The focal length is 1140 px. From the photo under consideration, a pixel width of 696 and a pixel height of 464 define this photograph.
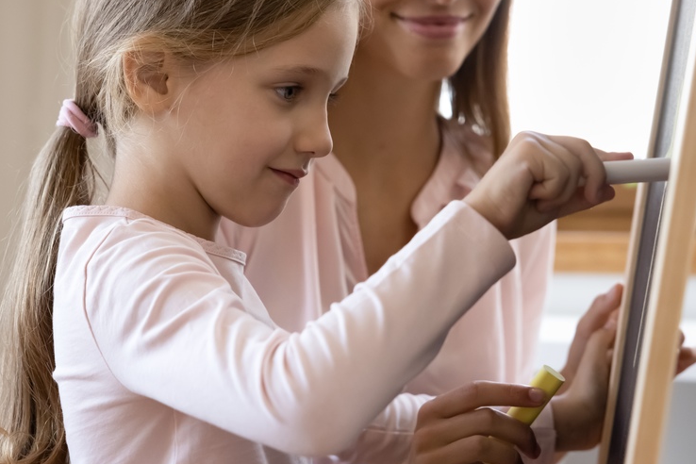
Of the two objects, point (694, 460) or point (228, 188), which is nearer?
point (228, 188)

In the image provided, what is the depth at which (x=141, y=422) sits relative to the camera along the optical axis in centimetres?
79

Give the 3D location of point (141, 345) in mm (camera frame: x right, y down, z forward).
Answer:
(-128, 71, 704)

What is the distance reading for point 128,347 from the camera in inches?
28.2

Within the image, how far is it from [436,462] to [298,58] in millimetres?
328

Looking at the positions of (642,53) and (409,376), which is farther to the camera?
(642,53)

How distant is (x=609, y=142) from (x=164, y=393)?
1641mm

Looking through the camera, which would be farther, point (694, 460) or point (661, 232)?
point (694, 460)

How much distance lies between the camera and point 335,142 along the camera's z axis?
1.27 meters

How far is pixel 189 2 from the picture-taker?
0.82 metres

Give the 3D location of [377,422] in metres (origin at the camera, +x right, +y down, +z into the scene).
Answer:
(0.03, 0.19, 1.14)

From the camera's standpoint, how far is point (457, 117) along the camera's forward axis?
1364 mm

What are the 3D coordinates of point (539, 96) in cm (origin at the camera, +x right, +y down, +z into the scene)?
(36, -26, 219)

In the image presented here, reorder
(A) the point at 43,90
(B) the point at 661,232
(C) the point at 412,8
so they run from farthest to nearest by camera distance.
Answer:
(A) the point at 43,90
(C) the point at 412,8
(B) the point at 661,232

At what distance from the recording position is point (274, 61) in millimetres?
797

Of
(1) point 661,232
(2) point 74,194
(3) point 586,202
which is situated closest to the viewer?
(1) point 661,232

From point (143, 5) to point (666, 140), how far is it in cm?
41

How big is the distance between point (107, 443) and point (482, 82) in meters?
0.71

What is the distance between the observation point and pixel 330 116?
1287mm

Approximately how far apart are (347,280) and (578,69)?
1.13 meters

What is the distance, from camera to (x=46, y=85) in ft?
6.45

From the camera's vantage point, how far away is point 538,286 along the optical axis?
4.52ft

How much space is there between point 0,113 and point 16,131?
0.05 metres
